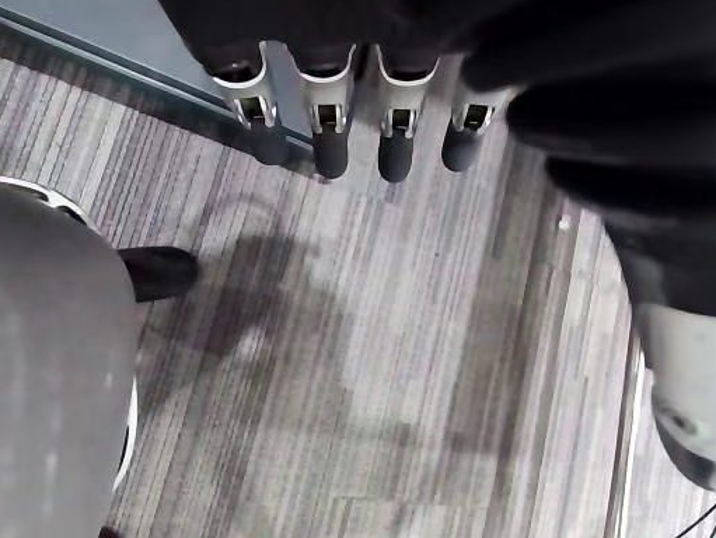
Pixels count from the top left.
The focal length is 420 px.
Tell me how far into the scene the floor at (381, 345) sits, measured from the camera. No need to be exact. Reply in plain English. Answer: Maybe 68 centimetres.
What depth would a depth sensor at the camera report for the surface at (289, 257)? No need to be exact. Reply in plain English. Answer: 63 centimetres.
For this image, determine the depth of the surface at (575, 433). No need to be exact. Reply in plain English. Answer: Roughly 83 centimetres.
